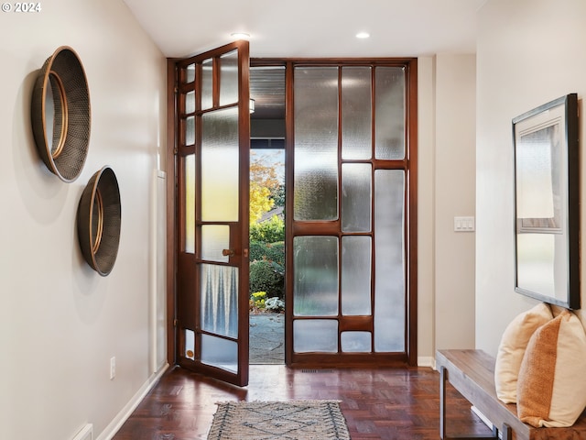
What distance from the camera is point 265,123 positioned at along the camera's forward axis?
7.56m

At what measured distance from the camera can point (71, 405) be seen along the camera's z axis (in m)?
2.25

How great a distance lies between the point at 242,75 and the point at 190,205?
3.68 feet

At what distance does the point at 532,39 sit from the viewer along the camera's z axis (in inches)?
96.3

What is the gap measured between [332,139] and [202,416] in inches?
91.2

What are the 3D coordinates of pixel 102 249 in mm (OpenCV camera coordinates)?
(-961, 150, 2586)

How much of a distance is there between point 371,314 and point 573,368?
7.72 feet

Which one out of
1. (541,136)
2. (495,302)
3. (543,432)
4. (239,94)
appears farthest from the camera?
(239,94)

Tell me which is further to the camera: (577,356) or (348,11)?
(348,11)

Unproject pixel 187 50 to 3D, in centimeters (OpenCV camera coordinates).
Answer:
(-81, -129, 394)

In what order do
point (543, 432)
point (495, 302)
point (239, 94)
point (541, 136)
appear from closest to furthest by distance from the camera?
1. point (543, 432)
2. point (541, 136)
3. point (495, 302)
4. point (239, 94)

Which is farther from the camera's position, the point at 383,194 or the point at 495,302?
the point at 383,194

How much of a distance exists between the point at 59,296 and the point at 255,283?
607 centimetres

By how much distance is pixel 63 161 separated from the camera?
212cm

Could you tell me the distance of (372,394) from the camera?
346 cm

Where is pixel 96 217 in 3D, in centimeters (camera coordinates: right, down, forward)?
(-97, -1, 254)

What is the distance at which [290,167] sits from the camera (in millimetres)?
4156

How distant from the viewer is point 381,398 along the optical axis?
11.1ft

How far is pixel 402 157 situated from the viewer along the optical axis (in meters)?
4.19

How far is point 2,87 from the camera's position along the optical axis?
5.59 feet

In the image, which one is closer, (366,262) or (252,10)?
(252,10)

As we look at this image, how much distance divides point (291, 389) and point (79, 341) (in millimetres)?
1701

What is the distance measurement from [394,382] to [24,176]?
2872mm
